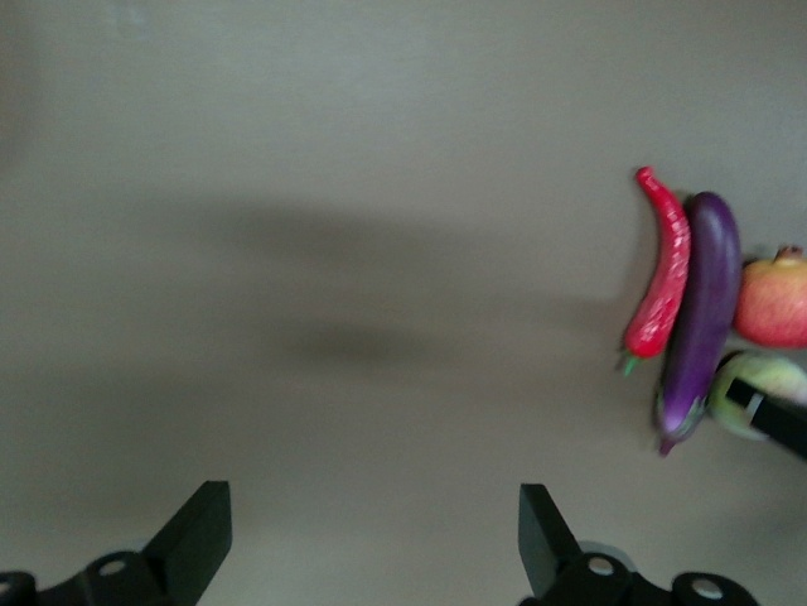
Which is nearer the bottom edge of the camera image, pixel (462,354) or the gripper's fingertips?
The gripper's fingertips are closer to the bottom edge than pixel (462,354).
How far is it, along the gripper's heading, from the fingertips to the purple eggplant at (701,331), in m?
The purple eggplant at (701,331): 0.25 meters.
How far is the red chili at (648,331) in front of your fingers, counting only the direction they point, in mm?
249 millimeters ahead.
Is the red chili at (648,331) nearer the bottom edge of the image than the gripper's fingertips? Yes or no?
No.
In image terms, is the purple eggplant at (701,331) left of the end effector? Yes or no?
no
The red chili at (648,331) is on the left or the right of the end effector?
Pretty sure it's right.
